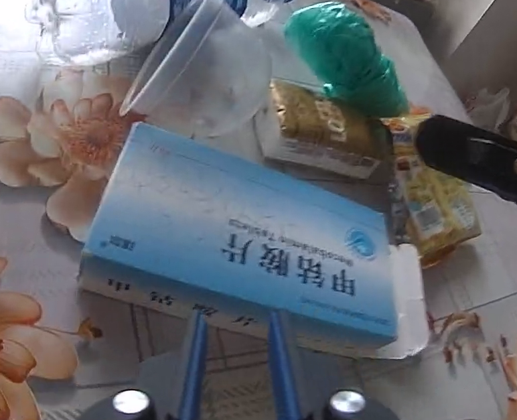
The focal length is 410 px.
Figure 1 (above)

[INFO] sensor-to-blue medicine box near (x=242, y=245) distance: 15.8 cm
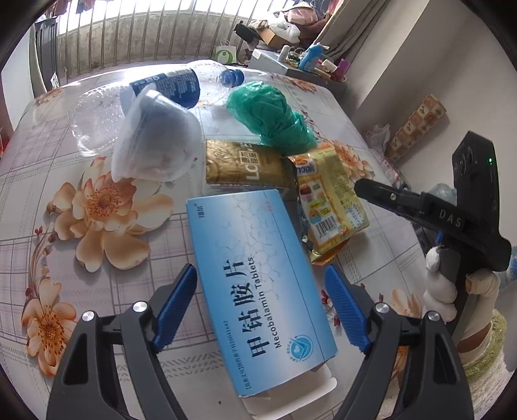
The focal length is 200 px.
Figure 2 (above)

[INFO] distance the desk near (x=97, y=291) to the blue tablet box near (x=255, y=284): 11.9 cm
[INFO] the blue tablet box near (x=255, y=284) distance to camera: 11.4 cm
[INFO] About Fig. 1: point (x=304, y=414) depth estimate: 7.4 cm
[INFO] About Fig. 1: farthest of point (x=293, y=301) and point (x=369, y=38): point (x=369, y=38)
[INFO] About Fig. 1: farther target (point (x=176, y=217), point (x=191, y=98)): point (x=191, y=98)
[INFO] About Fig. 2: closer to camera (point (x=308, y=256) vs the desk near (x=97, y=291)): the desk near (x=97, y=291)
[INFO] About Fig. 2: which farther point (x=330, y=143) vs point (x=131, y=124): point (x=330, y=143)
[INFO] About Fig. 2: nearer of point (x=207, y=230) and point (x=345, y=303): point (x=345, y=303)
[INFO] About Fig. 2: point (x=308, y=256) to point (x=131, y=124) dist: 17.6 cm
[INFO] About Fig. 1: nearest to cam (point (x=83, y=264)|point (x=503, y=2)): point (x=83, y=264)
